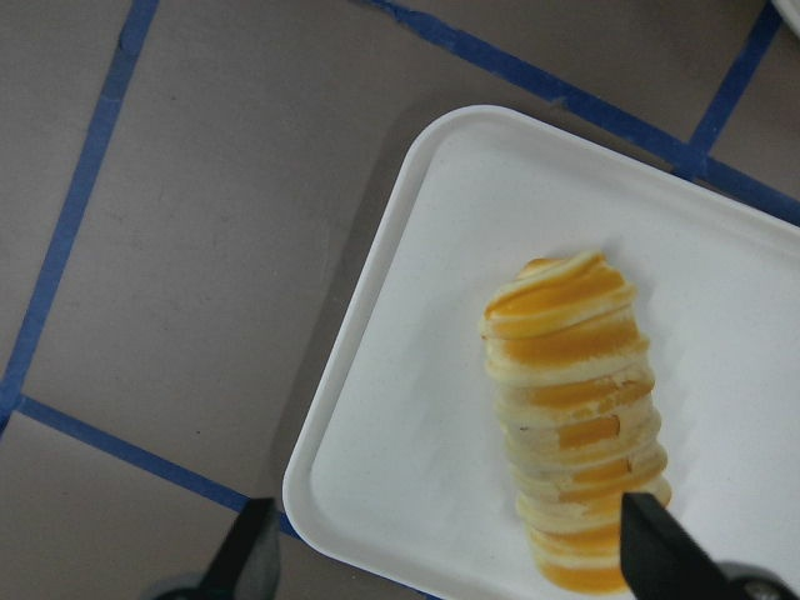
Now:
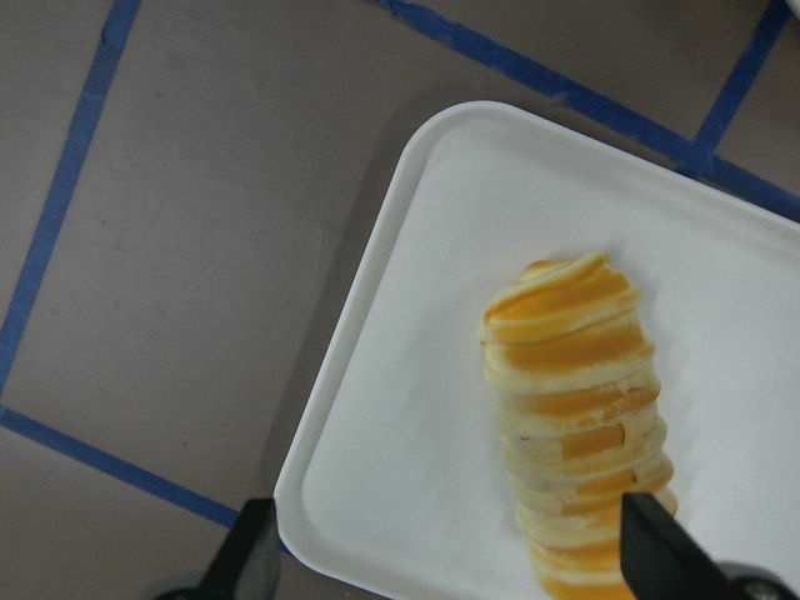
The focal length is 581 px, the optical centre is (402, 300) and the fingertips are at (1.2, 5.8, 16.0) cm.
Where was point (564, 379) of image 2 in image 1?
[561, 372]
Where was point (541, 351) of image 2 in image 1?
[539, 345]
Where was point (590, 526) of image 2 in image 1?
[587, 513]
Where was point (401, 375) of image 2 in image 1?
[406, 368]
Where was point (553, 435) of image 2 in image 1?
[550, 425]
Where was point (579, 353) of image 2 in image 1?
[576, 347]
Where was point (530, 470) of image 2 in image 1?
[529, 459]
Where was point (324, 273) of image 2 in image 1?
[331, 269]
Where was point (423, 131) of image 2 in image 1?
[426, 134]
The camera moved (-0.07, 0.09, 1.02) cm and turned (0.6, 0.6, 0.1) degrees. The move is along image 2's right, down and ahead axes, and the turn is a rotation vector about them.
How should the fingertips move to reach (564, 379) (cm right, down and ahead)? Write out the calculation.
Same point in image 1: (561, 372)
Lens distortion: small
Corrected for the turn = (561, 372) rotated by (-0.6, -0.6, -0.1) degrees = (555, 378)
Parallax in x = 555 − 564 = -9 px, too small to triangulate
Depth by eye ≈ 21.5 cm
Right of the camera = (x − centre x) × depth ÷ focal length = (564 − 402) × 21.5 ÷ 581 = 6.0 cm
Down from the camera = (y − centre y) × depth ÷ focal length = (379 − 300) × 21.5 ÷ 581 = 2.9 cm
Offset = (right, down, depth) − fingertips = (6.0, 2.9, 21.5) − (1.2, 5.8, 16.0) = (4.8, -2.9, 5.5) cm
If I closed now, would that point be between the fingertips? no
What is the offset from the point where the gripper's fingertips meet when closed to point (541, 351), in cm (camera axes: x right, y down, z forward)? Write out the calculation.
Same point in image 1: (539, 345)
Lens distortion: small
Corrected for the turn = (539, 345) rotated by (-0.6, -0.6, -0.1) degrees = (533, 351)
Parallax in x = 533 − 541 = -8 px, too small to triangulate
Depth by eye ≈ 21.7 cm
Right of the camera = (x − centre x) × depth ÷ focal length = (541 − 402) × 21.7 ÷ 581 = 5.2 cm
Down from the camera = (y − centre y) × depth ÷ focal length = (351 − 300) × 21.7 ÷ 581 = 1.9 cm
Offset = (right, down, depth) − fingertips = (5.2, 1.9, 21.7) − (1.2, 5.8, 16.0) = (4.0, -3.9, 5.7) cm
If I closed now, would that point be between the fingertips? no
